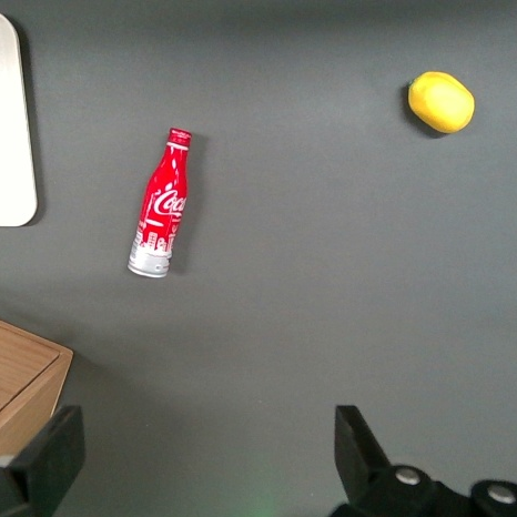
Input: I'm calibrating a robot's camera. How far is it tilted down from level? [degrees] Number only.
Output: 78
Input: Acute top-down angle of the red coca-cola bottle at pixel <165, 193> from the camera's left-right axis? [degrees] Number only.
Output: 73
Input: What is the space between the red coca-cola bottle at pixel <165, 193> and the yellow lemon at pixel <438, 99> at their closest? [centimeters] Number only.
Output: 26.2
